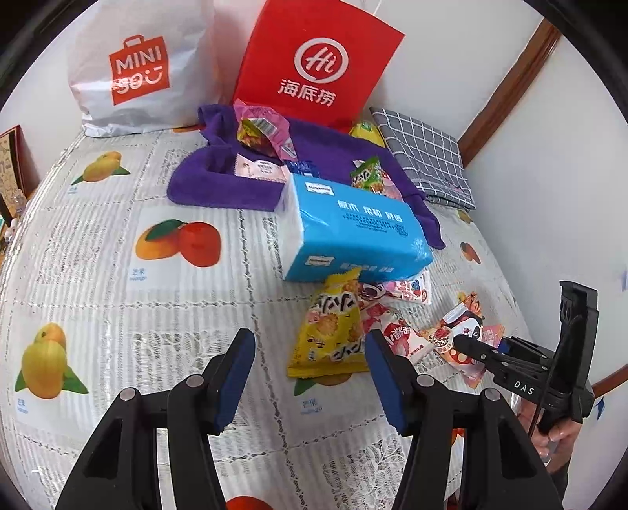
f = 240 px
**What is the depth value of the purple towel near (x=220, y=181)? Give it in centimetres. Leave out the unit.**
21.1

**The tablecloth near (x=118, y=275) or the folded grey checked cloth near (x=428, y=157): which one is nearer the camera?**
tablecloth

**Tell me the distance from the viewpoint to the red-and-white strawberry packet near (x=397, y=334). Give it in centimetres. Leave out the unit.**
20.3

